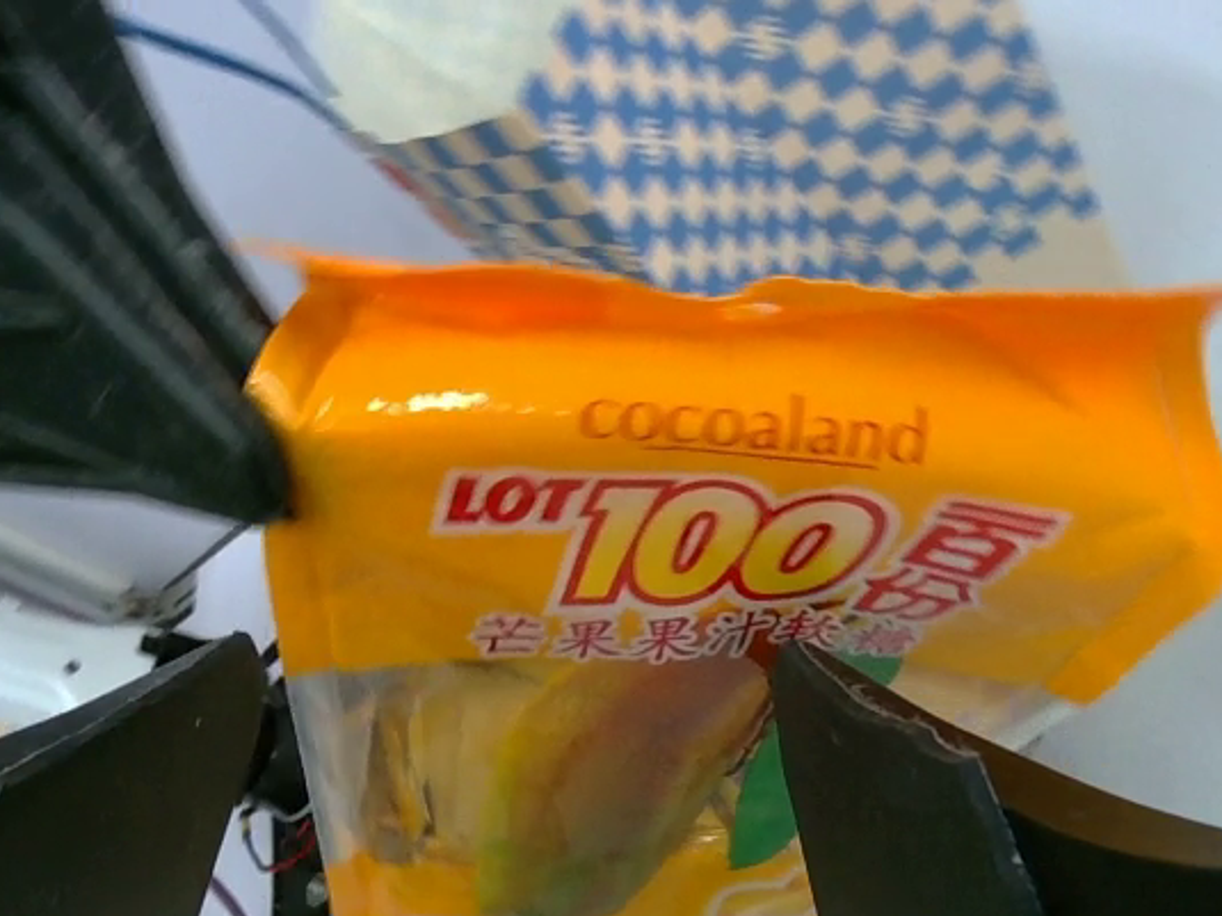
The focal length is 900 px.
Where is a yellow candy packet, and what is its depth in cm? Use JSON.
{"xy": [585, 489], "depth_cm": 11.9}
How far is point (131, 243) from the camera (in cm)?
11.0
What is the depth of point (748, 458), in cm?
11.9
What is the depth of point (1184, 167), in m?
0.408
